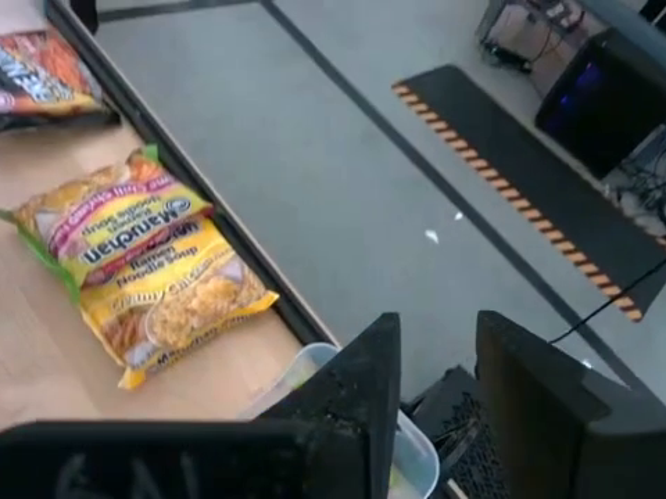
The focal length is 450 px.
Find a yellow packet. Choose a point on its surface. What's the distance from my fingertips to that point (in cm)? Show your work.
Where the fingertips would meet: pixel (436, 329), depth ≈ 10.9 cm
Yellow packet: pixel (186, 290), depth ≈ 37.7 cm
Ahead = object depth - fingertip depth = 37.7 - 10.9 = 26.8 cm
Right of the fingertips ≈ -18.4 cm
Down from the fingertips ≈ 1.3 cm
Total distance = √(ahead² + right² + down²) = √(26.8² + (-18.4)² + 1.3²) = 32.5 cm
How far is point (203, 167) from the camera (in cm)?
151.5
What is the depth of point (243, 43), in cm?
191.8
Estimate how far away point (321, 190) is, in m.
1.619
